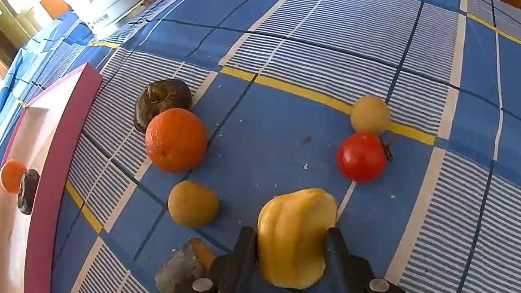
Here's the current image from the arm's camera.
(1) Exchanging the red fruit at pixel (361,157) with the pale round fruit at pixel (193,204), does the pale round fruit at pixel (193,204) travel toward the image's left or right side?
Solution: Right.
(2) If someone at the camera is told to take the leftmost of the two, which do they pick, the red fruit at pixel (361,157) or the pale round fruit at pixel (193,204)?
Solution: The pale round fruit.
